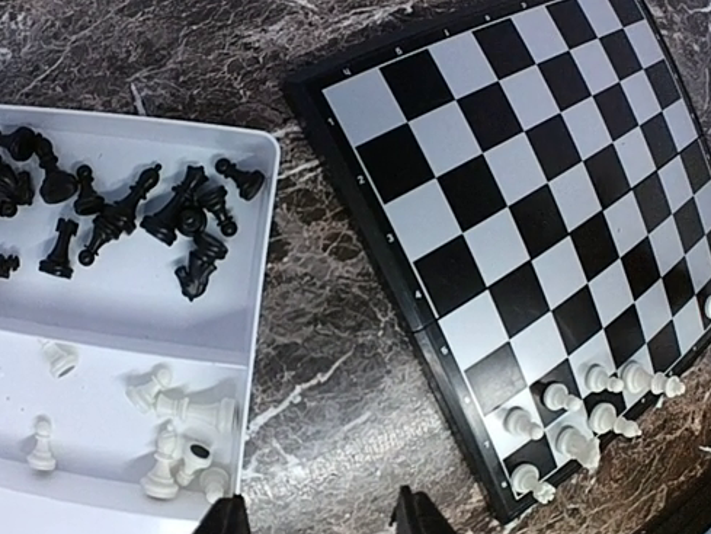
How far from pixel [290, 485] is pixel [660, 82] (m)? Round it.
0.36 meters
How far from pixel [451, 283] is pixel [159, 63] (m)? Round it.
0.19 meters
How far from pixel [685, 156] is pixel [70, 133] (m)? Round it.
0.39 meters
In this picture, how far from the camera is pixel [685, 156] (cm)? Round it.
30 centimeters
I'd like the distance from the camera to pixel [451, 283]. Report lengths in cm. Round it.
25 centimeters
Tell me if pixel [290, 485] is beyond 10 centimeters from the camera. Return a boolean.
True
